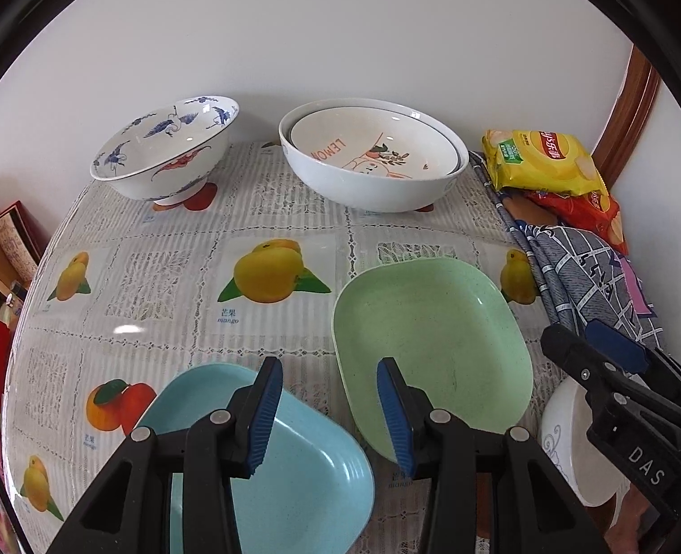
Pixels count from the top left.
* **depth of point <394, 62>:** 28 centimeters
* **point <293, 236> range from camera:** 25 centimeters
* **distance from camera to point <219, 199>:** 28 centimeters
* **depth reading for point <376, 403>:** 17 centimeters
* **point <324, 380> vs point <260, 264> nearer camera:** Point <324, 380>
* **estimated depth of point <264, 309>:** 20 centimeters
